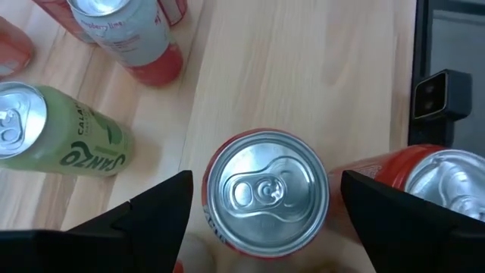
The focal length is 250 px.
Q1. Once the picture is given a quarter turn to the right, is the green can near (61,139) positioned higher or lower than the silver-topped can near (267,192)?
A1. higher

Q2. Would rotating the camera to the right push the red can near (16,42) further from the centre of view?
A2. yes

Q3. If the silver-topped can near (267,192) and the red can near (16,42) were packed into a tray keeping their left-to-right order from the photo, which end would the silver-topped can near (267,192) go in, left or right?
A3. right

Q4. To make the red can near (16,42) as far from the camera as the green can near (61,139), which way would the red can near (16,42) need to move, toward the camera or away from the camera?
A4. toward the camera

